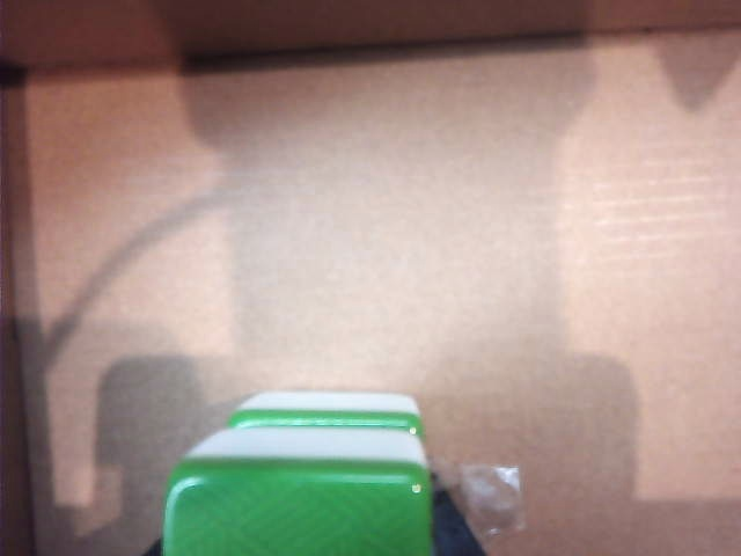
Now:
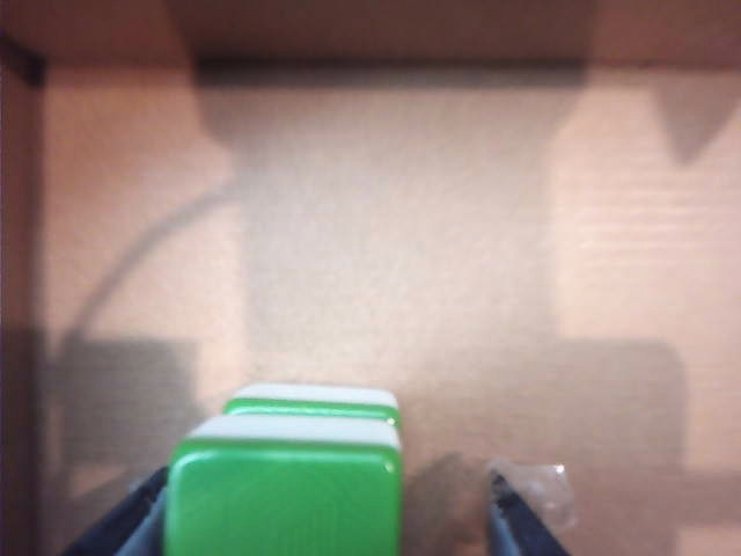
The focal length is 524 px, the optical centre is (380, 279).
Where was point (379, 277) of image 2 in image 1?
[385, 271]
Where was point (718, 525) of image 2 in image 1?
out of view
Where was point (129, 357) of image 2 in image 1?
[124, 375]
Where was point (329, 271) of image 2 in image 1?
[332, 269]
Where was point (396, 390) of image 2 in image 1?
[415, 392]
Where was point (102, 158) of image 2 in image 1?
[85, 166]
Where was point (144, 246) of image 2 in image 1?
[134, 255]
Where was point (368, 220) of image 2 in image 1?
[370, 212]
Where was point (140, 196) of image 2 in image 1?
[127, 203]
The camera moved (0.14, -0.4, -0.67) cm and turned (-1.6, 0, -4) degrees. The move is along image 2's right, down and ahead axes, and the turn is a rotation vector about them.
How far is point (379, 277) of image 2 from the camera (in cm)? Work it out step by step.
Match in image 1: (385, 271)
Lens distortion: small
With the camera's turn undone = (385, 271) rotated by (1.6, 0, 4) degrees = (386, 257)
Parallax in y = 257 - 277 = -20 px
Pixels from centre = 257 - 279 = -22 px
Depth = (focal length · move down - pixels from centre · move ahead) / parallax = (524 · (-0.4) - (-22) · (-0.67)) / (-20) = (-209.6 - 14.74) / (-20) = -224.34 / (-20) = 11.2 cm
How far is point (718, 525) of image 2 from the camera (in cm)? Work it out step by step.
Match in image 1: out of view, so can't triangulate
Depth by eye ≈ 11.3 cm
